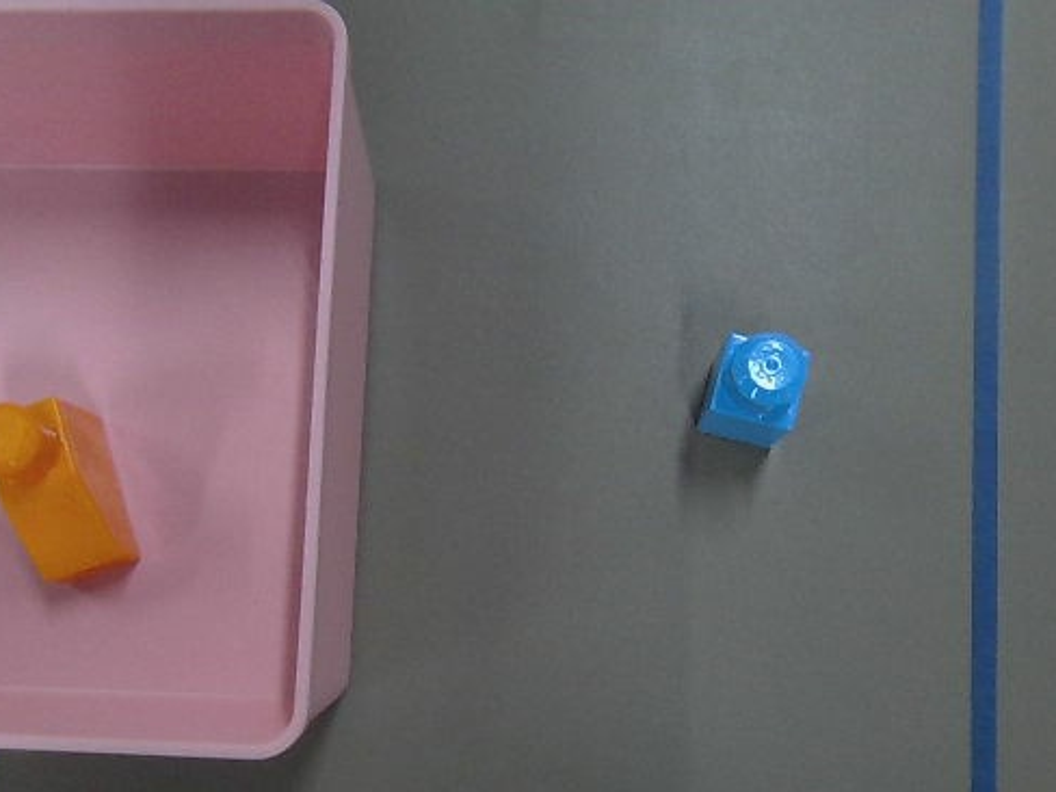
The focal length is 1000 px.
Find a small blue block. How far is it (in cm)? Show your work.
Position in the image: (756, 388)
Opposite edges: (713, 376), (799, 397)
Size in pixels = sqrt((799 - 713)**2 + (397 - 376)**2) = 89 px
True size ~ 3.3 cm
Distance = focal length * true size / size in pixels = 1000 * 3.3 / 89 = 37.1 cm
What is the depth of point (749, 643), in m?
0.396
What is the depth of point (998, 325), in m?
0.410
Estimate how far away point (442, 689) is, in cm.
39.6
